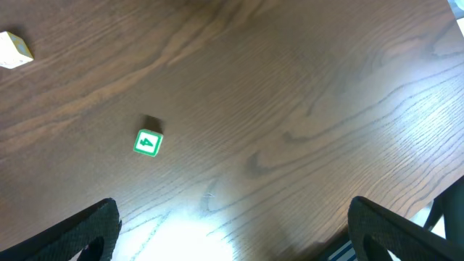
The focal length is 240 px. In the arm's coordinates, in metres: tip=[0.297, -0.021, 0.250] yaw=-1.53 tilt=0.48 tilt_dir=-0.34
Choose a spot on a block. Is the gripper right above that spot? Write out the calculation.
Block: pixel (15, 54)
Spot straight below the gripper: (198, 154)
Error right in the picture ≈ -0.219 m
Error up in the picture ≈ 0.127 m
Picture right, in the arm's axes = (cos(yaw), sin(yaw)) = (cos(-1.53), sin(-1.53)) = (0.041, -0.999)
Picture up, in the arm's axes = (-sin(yaw), cos(yaw)) = (0.999, 0.041)
Move = error right × picture right + error up × picture up = -0.219 × (0.041, -0.999) + 0.127 × (0.999, 0.041) = (0.118, 0.224) m
New position = tip + move = (0.297, -0.021) + (0.118, 0.224) = (0.415, 0.203) m
Distance to move = √(0.118² + 0.224²) = 0.253 m
Lined up (within 0.02 m)? 0.253 ≥ 0.02, so no
